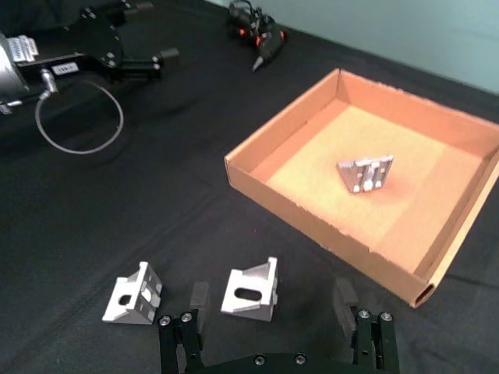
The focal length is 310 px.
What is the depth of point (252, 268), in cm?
24.4
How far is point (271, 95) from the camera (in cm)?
42.4
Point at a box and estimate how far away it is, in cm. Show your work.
Pixel: (401, 233)
Edge pixels: (288, 106), (470, 226)
Size in the image = √((470 − 288)² + (226 − 106)²) = 218 px
True size ≈ 20.3 cm
Distance = focal length × true size / size in the image = 310 × 20.3 / 218 = 28.9 cm
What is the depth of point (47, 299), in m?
0.26
